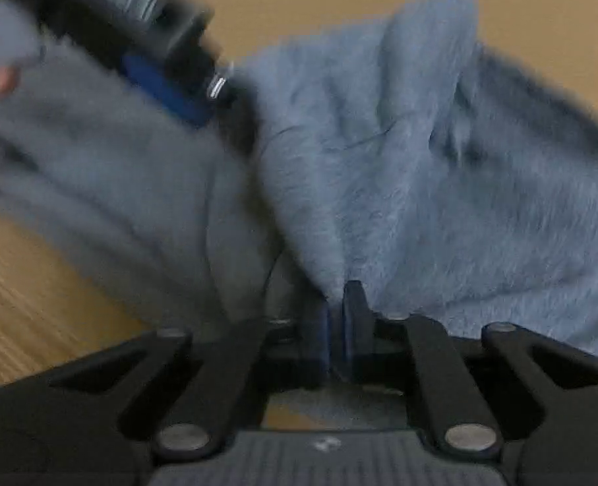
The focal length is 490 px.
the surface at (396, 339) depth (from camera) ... 10.4cm
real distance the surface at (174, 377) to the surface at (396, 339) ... 4.8cm
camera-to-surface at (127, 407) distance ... 6.9cm
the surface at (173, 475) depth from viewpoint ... 5.5cm
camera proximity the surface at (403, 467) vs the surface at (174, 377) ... the surface at (403, 467)
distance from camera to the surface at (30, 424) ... 6.1cm
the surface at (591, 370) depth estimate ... 7.5cm
